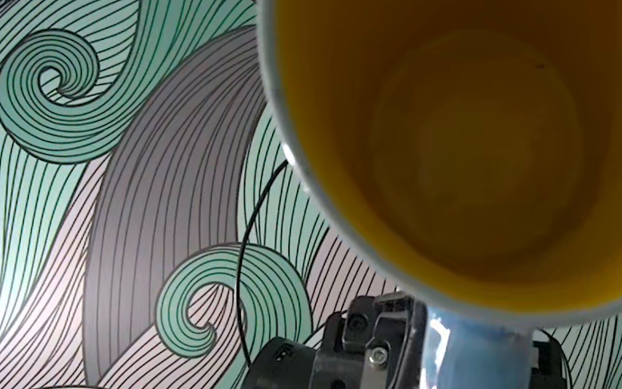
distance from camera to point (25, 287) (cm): 78.2
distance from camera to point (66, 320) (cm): 77.2
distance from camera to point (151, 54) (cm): 77.3
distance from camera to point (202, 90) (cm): 76.1
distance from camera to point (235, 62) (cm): 75.7
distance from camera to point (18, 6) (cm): 79.5
